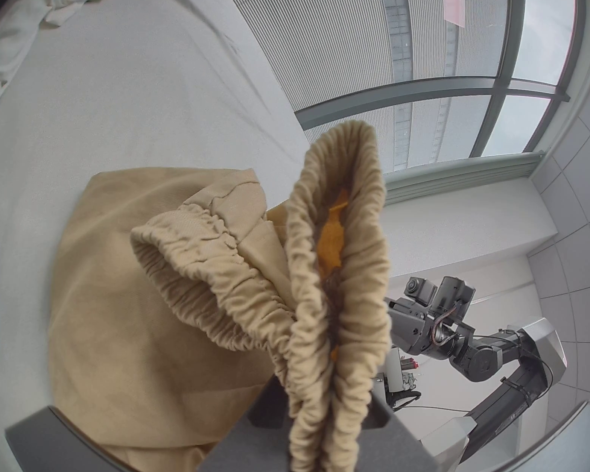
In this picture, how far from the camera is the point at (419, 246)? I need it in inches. It's 64.8 in away.
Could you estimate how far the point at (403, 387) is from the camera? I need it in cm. I'd estimate 148.6 cm.
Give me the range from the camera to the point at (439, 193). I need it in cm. Maybe 171.6 cm.
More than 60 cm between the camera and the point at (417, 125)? Yes.
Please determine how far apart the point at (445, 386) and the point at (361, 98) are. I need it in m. ~3.011 m
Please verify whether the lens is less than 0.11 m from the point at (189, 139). No.
